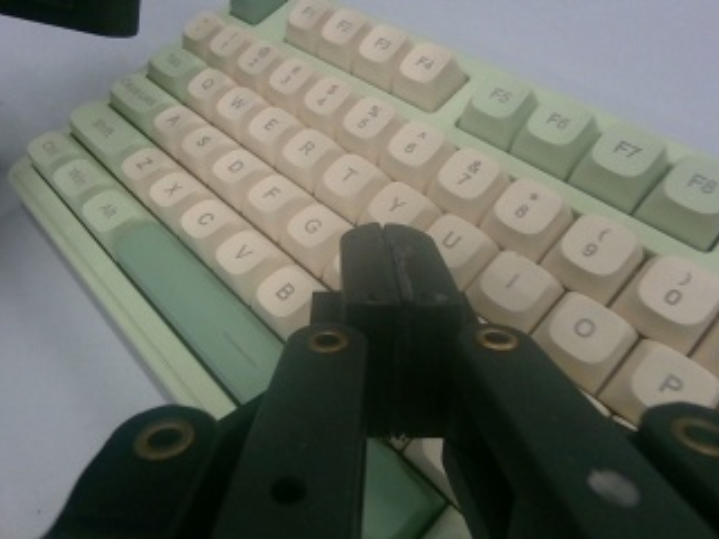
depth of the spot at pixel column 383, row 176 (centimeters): 14.1
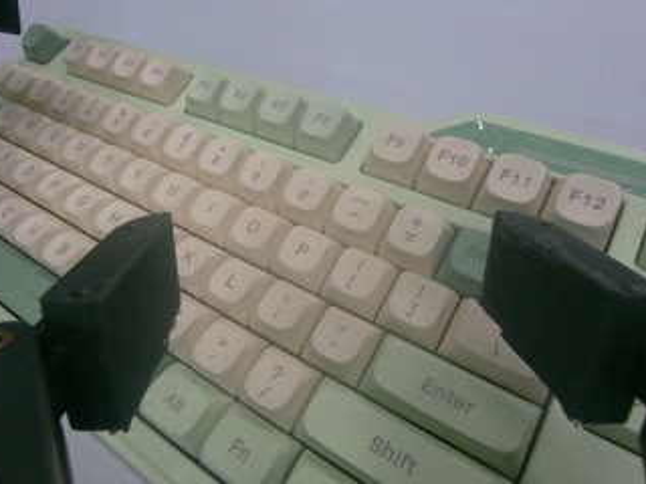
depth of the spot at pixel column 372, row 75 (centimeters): 22.3
